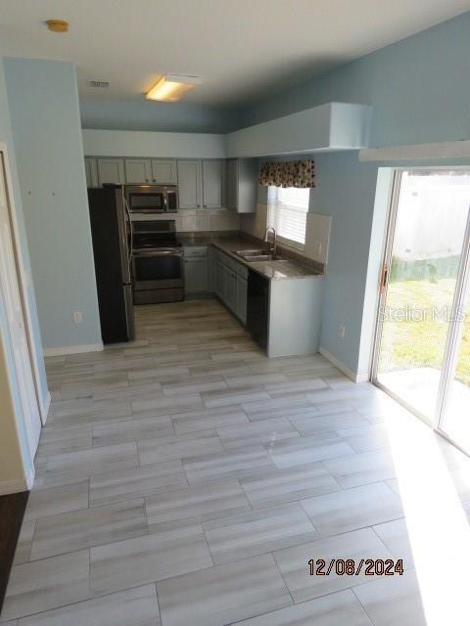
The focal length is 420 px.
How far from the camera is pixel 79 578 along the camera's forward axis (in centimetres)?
194

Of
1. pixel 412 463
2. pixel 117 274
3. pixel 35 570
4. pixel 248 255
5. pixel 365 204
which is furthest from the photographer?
pixel 248 255

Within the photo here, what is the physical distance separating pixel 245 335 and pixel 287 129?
7.46ft

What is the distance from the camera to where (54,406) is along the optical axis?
3.43 m

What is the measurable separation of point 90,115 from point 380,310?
4.64 meters

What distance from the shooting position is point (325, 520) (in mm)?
2283

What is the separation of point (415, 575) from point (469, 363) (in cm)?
144

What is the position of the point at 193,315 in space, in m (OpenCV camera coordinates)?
(-0.56, 0.03, 5.64)

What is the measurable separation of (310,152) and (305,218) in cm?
81

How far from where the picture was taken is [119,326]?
4656 millimetres

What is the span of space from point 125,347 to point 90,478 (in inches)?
83.6

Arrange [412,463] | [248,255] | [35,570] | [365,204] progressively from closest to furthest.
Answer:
[35,570], [412,463], [365,204], [248,255]

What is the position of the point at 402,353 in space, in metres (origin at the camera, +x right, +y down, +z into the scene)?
(1.42, 0.34, 3.53)

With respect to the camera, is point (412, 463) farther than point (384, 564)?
Yes

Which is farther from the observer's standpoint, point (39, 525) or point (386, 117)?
point (386, 117)

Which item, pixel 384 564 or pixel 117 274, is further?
pixel 117 274

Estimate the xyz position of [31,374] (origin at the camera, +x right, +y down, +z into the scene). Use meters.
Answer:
(-1.45, 0.44, 2.97)

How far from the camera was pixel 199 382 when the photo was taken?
150 inches

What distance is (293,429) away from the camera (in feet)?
10.2

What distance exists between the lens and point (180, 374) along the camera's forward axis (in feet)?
13.0

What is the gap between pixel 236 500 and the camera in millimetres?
2434

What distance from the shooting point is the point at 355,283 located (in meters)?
3.72

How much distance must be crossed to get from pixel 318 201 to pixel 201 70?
5.48 ft
